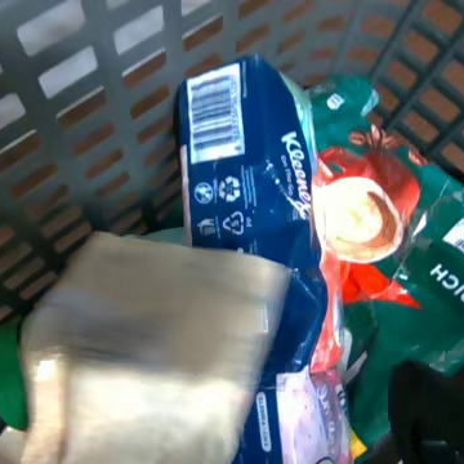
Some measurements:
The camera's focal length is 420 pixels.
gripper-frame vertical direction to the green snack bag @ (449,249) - Down
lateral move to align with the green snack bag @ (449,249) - Right 13.5cm
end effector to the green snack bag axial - 11.6cm
